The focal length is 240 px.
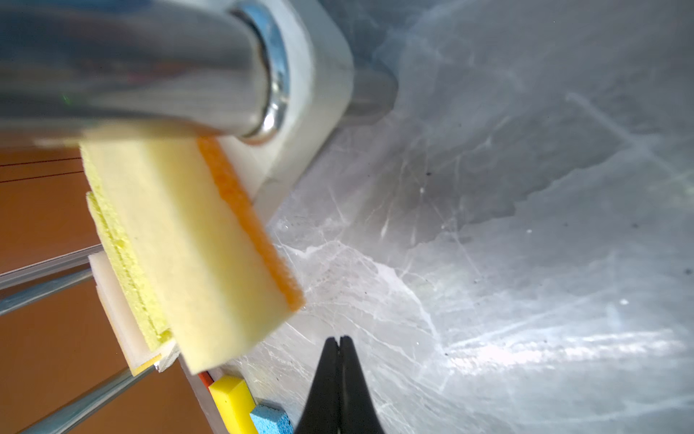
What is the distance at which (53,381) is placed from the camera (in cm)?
52.3

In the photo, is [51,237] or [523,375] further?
[51,237]

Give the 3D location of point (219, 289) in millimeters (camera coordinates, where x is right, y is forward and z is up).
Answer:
(-31, 64, -19)

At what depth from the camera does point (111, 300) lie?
231 millimetres

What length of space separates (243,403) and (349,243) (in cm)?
30.8

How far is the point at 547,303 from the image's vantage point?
3.60 inches

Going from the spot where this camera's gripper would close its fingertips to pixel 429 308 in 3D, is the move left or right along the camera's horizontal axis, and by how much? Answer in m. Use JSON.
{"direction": "right", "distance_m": 0.047}

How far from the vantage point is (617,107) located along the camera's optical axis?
0.225 feet

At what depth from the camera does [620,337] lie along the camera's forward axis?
0.267 ft

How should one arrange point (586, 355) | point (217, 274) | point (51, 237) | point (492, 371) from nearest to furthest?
point (217, 274) < point (586, 355) < point (492, 371) < point (51, 237)

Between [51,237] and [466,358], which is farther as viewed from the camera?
[51,237]

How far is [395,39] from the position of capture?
0.099 m

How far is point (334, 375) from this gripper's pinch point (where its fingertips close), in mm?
23

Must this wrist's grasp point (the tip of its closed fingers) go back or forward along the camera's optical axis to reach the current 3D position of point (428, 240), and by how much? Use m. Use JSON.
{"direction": "forward", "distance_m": 0.020}

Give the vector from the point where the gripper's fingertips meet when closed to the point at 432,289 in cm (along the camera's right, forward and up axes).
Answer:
(4.7, 2.5, 1.4)

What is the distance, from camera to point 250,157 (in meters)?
0.071

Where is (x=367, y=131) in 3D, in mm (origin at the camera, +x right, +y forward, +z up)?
(14, 119, 36)

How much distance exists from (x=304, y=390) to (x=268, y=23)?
26.8 cm

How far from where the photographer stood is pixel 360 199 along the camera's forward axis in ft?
0.434

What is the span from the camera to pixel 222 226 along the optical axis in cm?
6.7

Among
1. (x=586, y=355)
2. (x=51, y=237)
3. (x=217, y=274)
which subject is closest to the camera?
(x=217, y=274)

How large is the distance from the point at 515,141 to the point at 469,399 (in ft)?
0.390

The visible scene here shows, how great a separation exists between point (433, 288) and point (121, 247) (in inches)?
7.54

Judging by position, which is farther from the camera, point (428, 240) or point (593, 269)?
point (428, 240)

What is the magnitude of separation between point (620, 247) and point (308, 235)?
0.142 metres

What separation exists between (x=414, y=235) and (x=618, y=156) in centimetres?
7.0

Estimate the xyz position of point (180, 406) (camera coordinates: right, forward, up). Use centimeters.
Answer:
(-40.2, 61.9, -46.7)
